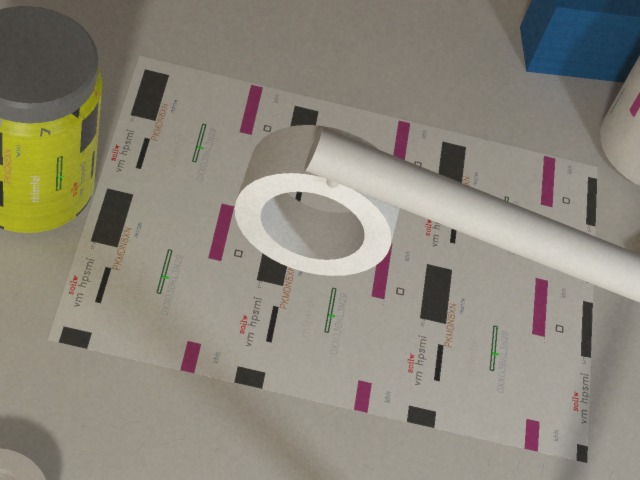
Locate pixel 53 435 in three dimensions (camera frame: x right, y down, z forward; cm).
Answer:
(-13.5, 9.9, 66.8)

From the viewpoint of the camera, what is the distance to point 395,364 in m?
0.729

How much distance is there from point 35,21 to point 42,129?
0.059 metres

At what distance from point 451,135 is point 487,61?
0.073 metres

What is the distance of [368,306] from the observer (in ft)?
2.451

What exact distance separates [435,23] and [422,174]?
0.537 m

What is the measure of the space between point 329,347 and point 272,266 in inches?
2.33

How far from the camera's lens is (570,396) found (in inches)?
29.06

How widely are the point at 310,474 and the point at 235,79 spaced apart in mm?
267

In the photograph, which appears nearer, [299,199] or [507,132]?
[299,199]

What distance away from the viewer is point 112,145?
77.7 centimetres

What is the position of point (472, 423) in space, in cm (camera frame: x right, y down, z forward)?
(8.3, 9.9, 71.7)

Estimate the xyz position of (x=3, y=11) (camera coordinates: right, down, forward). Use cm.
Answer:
(-16.1, -11.6, 67.4)

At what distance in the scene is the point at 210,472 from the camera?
672mm

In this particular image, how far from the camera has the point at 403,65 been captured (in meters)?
0.858

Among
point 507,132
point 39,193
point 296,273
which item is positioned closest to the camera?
point 39,193

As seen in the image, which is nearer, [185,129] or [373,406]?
[373,406]

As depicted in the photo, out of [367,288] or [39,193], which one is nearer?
[39,193]

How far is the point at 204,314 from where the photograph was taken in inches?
28.50

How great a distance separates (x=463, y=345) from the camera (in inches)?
29.29

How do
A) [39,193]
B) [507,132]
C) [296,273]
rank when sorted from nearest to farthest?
[39,193] → [296,273] → [507,132]

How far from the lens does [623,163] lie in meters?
0.826

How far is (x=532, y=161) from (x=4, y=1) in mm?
345
